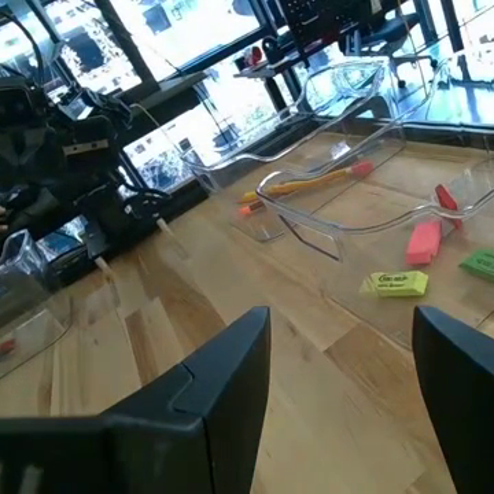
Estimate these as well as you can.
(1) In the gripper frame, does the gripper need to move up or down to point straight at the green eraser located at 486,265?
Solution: down
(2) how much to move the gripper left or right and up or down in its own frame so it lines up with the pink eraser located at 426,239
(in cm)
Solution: 9.2 cm right and 7.0 cm down
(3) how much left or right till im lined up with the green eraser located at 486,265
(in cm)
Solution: 12.2 cm right
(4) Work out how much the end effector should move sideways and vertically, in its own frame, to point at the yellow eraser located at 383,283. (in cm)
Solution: 5.0 cm right and 9.2 cm down
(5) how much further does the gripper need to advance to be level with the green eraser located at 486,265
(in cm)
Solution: approximately 20.3 cm
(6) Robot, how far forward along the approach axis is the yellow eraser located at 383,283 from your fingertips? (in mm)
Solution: approximately 219 mm
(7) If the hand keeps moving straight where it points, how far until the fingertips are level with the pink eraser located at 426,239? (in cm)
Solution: approximately 25.9 cm
